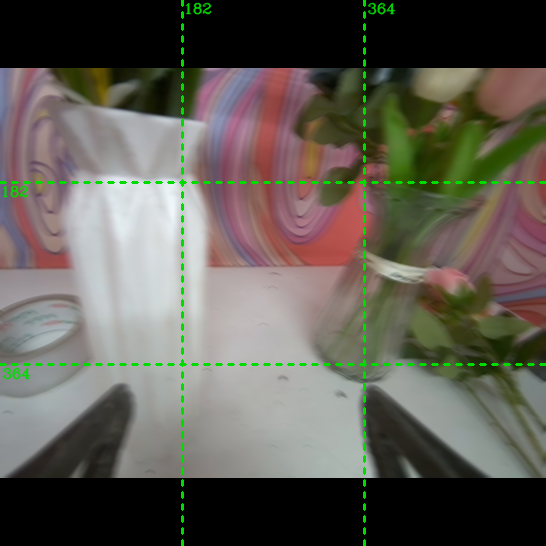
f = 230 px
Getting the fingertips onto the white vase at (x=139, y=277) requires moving 5.1 cm left, 3.2 cm up and 3.8 cm forward.
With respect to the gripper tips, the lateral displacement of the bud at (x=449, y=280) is 31.9 cm right.
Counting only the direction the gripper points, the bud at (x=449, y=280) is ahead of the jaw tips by 24.9 cm.
